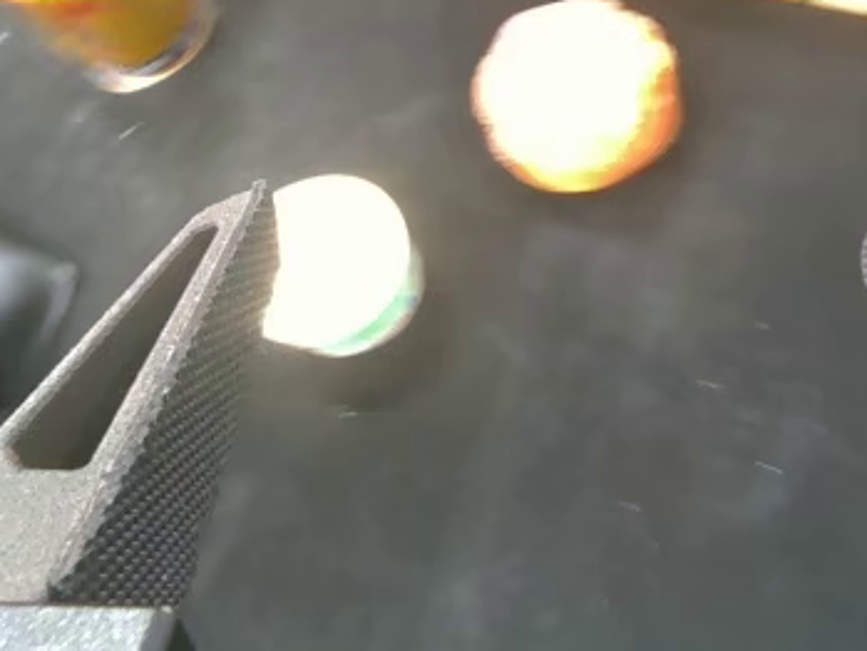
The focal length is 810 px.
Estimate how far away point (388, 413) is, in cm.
31.9
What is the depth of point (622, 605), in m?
0.285
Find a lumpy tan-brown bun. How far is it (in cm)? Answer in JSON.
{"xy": [575, 80], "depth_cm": 29.9}
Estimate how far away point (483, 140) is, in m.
0.352
